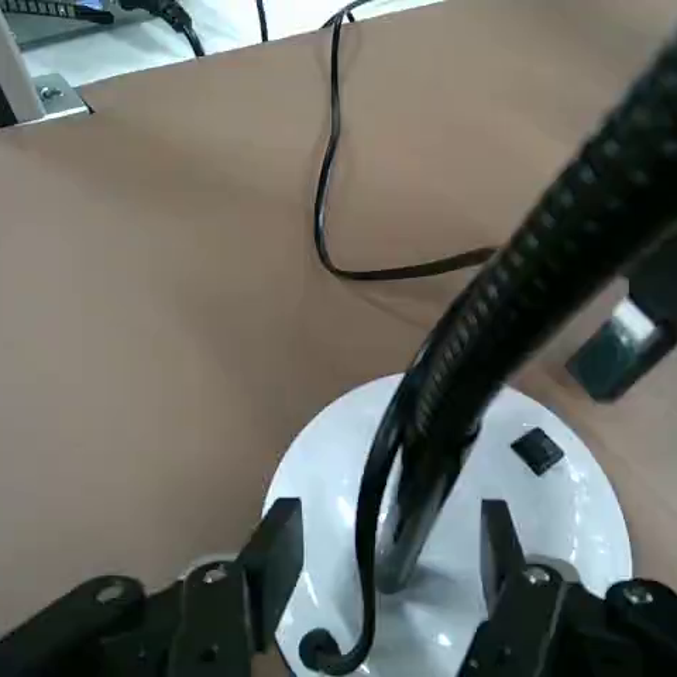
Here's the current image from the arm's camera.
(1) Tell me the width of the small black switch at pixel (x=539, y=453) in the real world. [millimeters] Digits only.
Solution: 16
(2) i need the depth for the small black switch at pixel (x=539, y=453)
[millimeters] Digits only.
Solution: 219
